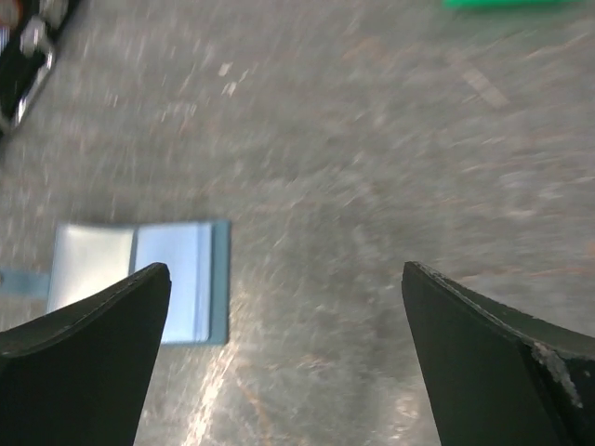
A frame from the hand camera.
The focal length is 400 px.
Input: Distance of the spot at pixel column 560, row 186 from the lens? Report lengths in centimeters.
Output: The camera is 30.9 cm from the spot at pixel column 560, row 186.
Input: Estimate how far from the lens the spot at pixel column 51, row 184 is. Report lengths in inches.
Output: Roughly 15.3 in from the viewpoint.
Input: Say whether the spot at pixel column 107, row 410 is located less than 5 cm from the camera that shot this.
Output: no
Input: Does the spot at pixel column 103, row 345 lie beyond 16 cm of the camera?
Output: no
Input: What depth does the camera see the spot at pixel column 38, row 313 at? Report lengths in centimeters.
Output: Somewhere near 35.1 cm.
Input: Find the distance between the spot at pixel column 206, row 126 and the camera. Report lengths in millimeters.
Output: It's 377 mm away.
